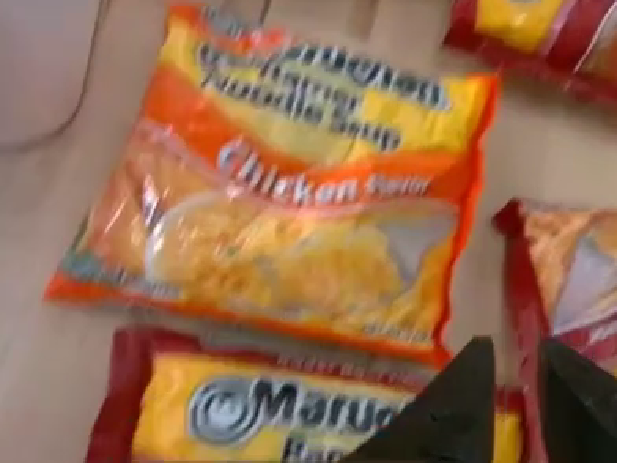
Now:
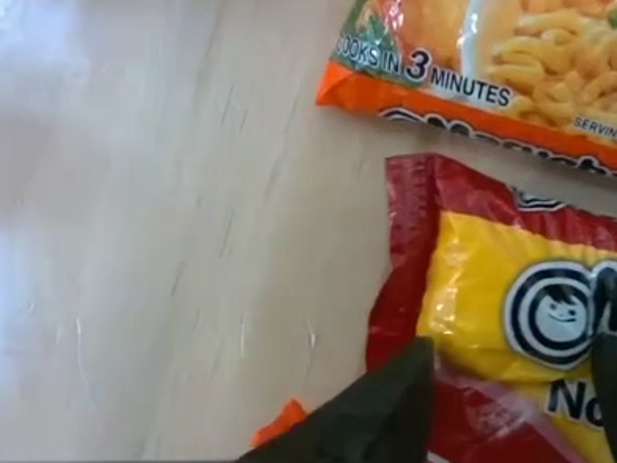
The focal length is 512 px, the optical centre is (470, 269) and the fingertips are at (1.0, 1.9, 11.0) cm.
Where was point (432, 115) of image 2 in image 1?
[131, 300]
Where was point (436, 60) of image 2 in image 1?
[129, 272]
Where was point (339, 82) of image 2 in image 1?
[62, 286]
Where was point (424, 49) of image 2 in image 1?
[120, 267]
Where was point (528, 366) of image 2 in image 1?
[204, 449]
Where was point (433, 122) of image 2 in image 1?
[133, 304]
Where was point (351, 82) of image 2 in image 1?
[71, 286]
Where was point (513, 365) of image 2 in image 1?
[194, 450]
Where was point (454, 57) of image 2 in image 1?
[140, 270]
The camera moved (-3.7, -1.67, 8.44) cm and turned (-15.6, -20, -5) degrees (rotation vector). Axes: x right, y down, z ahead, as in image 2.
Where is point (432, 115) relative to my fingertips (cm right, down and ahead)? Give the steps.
Same point in image 1: (131, 300)
Lens distortion: small
Without the rotation = (131, 300) rotated by (15.6, 20, 5) degrees = (347, 144)
Disparity in x = 347 - 432 = -85 px
Pixels from centre = 347 - 470 = -123 px
Depth = (focal length · move right - pixels from centre · move ahead) / disparity = (512 · (-3.7) - (-123) · 8.44) / (-85) = (-1894.4 - (-1038.12)) / (-85) = -856.28 / (-85) = 10.1 cm
Right of the camera = (x - centre x) · depth / focal length = (432 - 470) · 10.1 / 512 = -0.7 cm
Down from the camera = (y - centre y) · depth / focal length = (115 - 269) · 10.1 / 512 = -3.0 cm
From the fingertips = (right, down, depth) - fingertips = (-0.7, -3.0, 10.1) - (1.0, 1.9, 11.0) = (-1.7, -4.9, -0.9) cm
Is that point where the fingertips would close? no
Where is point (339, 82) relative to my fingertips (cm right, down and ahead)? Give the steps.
Same point in image 1: (62, 286)
Lens distortion: too large to triangulate
Estimated depth ≈ 11.1 cm
Right of the camera = (x - centre x) · depth / focal length = (339 - 470) · 11.1 / 512 = -2.8 cm
Down from the camera = (y - centre y) · depth / focal length = (82 - 269) · 11.1 / 512 = -4.1 cm
From the fingertips = (right, down, depth) - fingertips = (-2.8, -4.1, 11.1) - (1.0, 1.9, 11.0) = (-3.8, -6.0, 0.1) cm
Is that point where the fingertips would close? no
